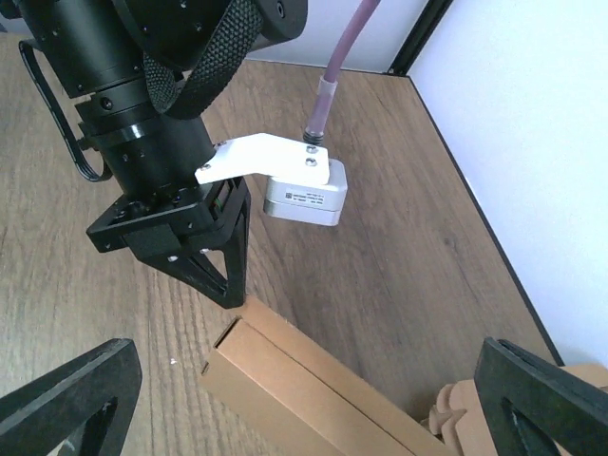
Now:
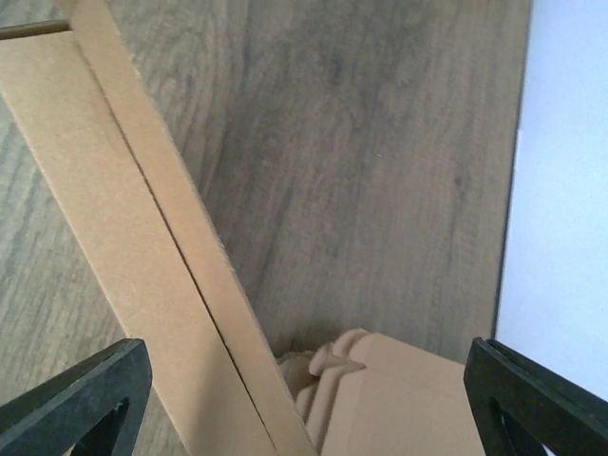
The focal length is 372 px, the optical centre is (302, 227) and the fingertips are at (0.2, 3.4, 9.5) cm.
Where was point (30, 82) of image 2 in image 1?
[241, 352]
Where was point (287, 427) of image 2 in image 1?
out of view
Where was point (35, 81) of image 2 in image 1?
[243, 351]
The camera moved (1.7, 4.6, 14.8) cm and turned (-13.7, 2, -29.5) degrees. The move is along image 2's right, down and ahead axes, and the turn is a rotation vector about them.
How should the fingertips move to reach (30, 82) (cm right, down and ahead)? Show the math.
Match in image 1: (241, 352)
Lens distortion: small
With the camera's turn undone = (241, 352) rotated by (13.7, -2, 29.5) degrees = (200, 216)
Parallax in x = 200 - 30 = 170 px
Pixels from centre = 200 - 302 = -102 px
Depth = (focal length * move right - pixels from centre * move ahead) / parallax = (372 * 1.7 - (-102) * 14.8) / 170 = (632.4 - (-1509.6)) / 170 = 2142 / 170 = 12.6 cm
Right of the camera = (x - centre x) * depth / focal length = (30 - 302) * 12.6 / 372 = -9.2 cm
Down from the camera = (y - centre y) * depth / focal length = (82 - 227) * 12.6 / 372 = -4.9 cm
From the fingertips = (right, down, depth) - fingertips = (-9.2, -4.9, 12.6) - (0.2, 3.4, 9.5) = (-9.4, -8.3, 3.1) cm
Between the fingers? no
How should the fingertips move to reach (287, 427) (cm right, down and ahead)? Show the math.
Match in image 1: out of view, so can't triangulate
Depth ~ 14.9 cm
Right of the camera = (x - centre x) * depth / focal length = (287 - 302) * 14.9 / 372 = -0.6 cm
Down from the camera = (y - centre y) * depth / focal length = (427 - 227) * 14.9 / 372 = 8.0 cm
From the fingertips = (right, down, depth) - fingertips = (-0.6, 8.0, 14.9) - (0.2, 3.4, 9.5) = (-0.8, 4.6, 5.4) cm
Between the fingers? no
